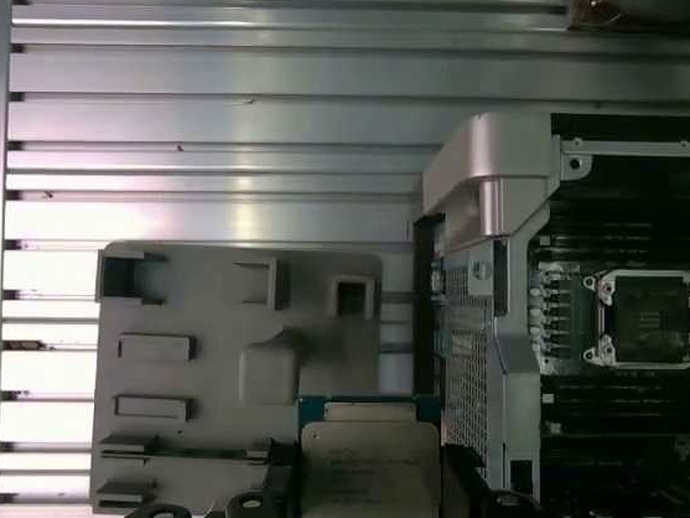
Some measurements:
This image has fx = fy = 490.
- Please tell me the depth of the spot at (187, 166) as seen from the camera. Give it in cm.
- Approximately 39.3 cm.
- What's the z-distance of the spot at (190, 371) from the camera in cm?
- Approximately 37.4 cm.
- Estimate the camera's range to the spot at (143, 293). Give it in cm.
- Approximately 37.9 cm.
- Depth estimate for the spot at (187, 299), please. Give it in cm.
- Approximately 37.9 cm.
